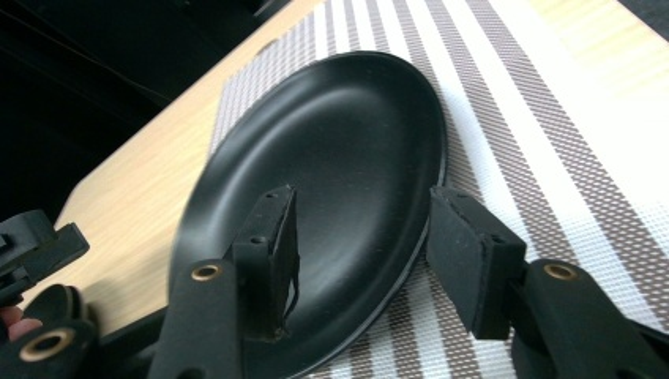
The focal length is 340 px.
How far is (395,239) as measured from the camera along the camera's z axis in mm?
162

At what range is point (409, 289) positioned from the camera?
0.157m

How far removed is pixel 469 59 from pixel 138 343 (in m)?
0.206

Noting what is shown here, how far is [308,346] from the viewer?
15.3cm

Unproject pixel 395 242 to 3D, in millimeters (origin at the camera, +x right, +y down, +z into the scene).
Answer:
(29, 25, 161)

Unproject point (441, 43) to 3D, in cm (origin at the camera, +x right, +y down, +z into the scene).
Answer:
(6.9, -9.4, 22.0)

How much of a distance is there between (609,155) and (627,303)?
0.056 m

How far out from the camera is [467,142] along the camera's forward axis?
0.571ft

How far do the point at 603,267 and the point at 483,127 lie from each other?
82 mm

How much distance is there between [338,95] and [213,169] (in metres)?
0.117

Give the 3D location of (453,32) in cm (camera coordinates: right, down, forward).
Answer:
(7.6, -10.0, 21.8)

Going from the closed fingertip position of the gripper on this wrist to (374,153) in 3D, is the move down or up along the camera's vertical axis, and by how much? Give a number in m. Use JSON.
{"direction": "up", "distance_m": 0.027}

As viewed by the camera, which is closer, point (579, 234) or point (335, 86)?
point (579, 234)

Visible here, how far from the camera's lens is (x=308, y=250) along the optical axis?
200 millimetres

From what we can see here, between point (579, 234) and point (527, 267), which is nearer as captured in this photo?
point (527, 267)

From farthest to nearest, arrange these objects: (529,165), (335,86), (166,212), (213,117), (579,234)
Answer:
(213,117) > (166,212) > (335,86) > (529,165) > (579,234)

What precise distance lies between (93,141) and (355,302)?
1755 mm

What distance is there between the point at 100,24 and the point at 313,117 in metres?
1.609

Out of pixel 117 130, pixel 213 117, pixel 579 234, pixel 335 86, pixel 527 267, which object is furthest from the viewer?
pixel 117 130

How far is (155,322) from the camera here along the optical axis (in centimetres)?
6.6

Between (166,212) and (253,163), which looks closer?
(253,163)

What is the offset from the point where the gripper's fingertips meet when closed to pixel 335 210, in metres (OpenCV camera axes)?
(-0.008, 0.006, 0.088)

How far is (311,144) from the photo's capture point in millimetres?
242

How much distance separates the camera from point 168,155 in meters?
0.440

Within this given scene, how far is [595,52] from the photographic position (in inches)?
6.09

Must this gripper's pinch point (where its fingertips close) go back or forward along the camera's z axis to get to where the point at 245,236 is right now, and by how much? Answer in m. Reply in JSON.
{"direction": "back", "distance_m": 0.037}

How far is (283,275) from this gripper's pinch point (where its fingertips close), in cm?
3.9
